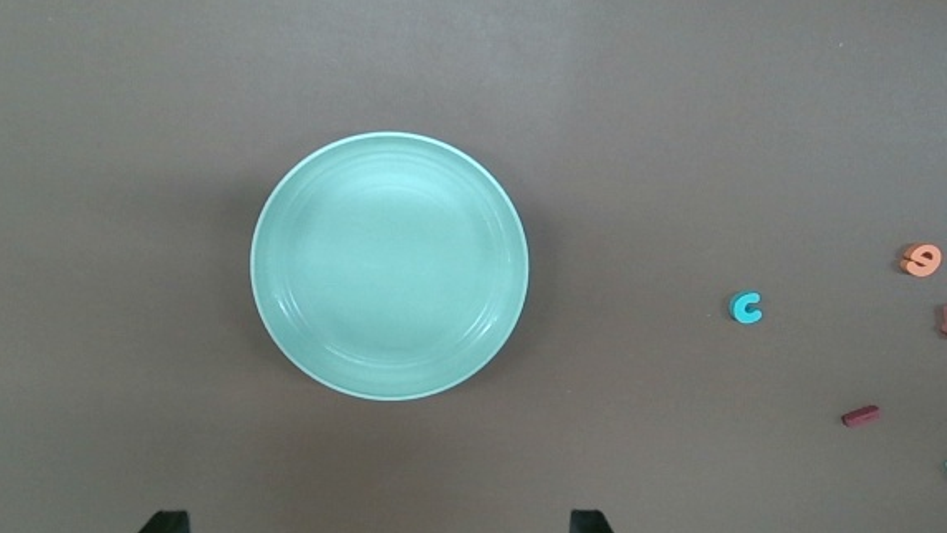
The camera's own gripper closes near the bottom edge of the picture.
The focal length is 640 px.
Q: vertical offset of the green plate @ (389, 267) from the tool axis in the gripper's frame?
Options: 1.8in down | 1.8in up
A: 1.8in up
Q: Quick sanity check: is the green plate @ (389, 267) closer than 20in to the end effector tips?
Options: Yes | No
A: Yes
